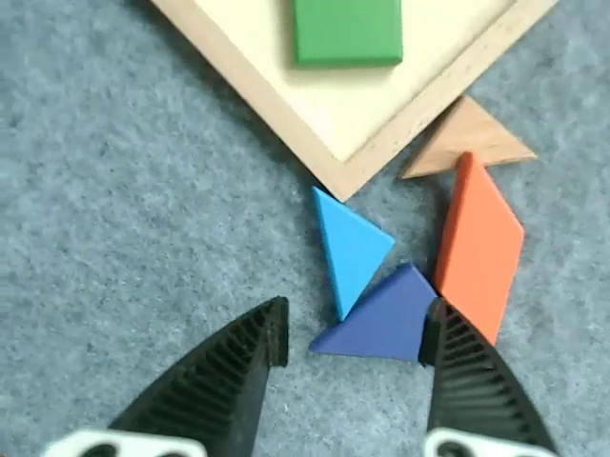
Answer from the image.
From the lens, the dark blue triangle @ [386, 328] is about 6 in away.
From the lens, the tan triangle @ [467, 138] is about 6 in away.
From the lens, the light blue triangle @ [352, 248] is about 6 in away.
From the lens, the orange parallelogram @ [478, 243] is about 6 in away.
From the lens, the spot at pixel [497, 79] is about 6 in away.
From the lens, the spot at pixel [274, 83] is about 6 in away.
